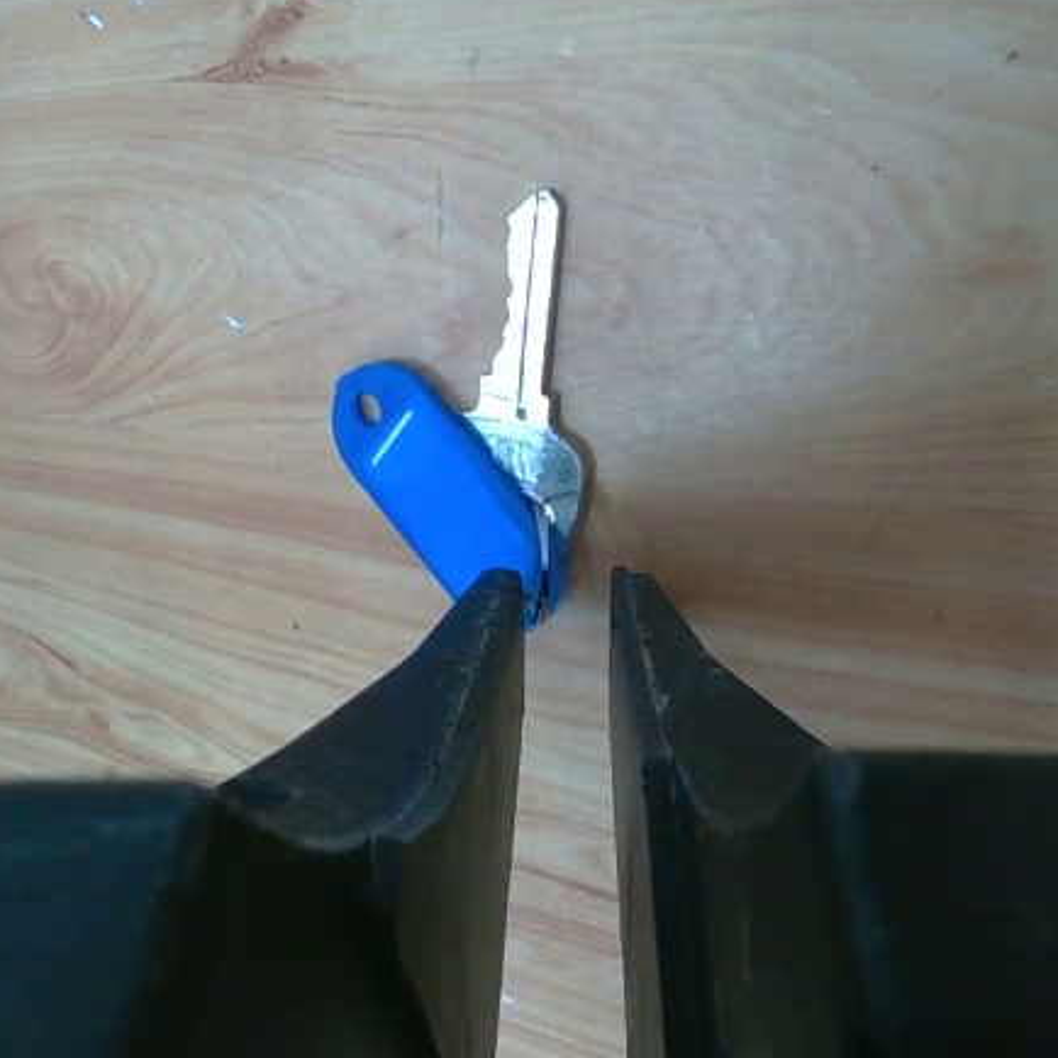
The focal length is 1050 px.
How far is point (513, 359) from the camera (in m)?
0.150
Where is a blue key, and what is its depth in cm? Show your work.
Pixel: (474, 527)
Opposite edges: (348, 374), (545, 613)
Span in pixels = √((545 - 348)² + (613 - 374)²) = 310 px
Real span ≈ 4.8 cm
Distance = focal length · real span / span in pixels = 1050 · 4.8 / 310 = 16.3 cm
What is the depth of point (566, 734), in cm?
16.6
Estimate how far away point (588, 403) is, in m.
0.149
